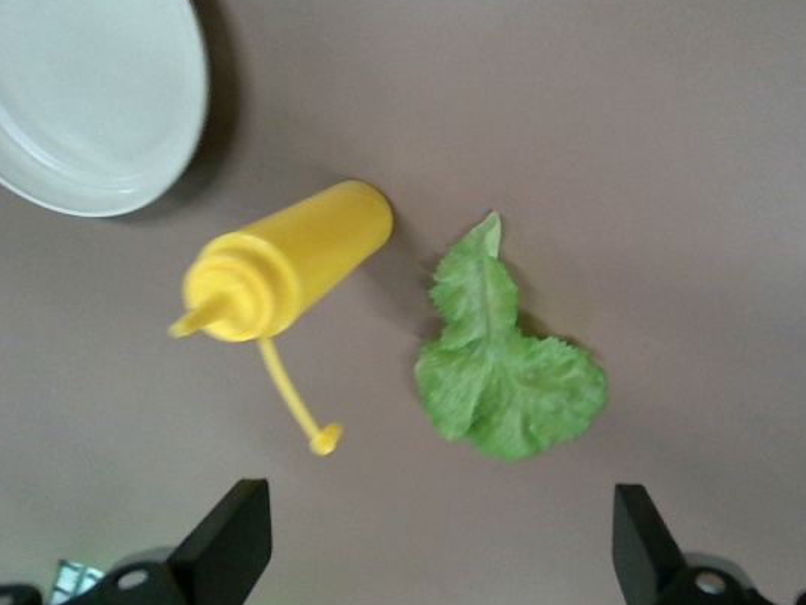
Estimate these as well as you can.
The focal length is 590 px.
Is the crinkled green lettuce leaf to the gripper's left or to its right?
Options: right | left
right
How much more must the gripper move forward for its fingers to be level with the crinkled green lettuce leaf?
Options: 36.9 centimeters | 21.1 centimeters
21.1 centimeters
